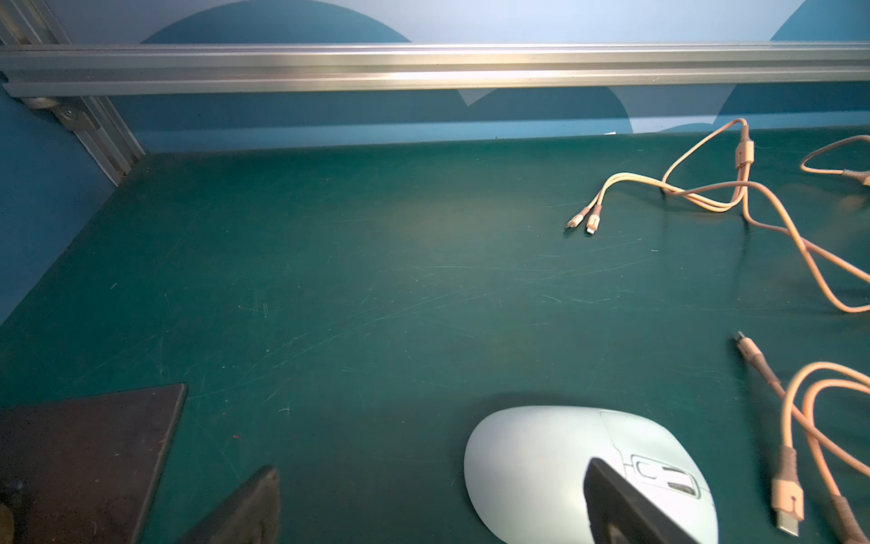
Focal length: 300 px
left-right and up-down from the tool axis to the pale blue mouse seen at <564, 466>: right: 59 mm, down: 34 mm
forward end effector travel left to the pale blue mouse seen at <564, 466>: 25 mm
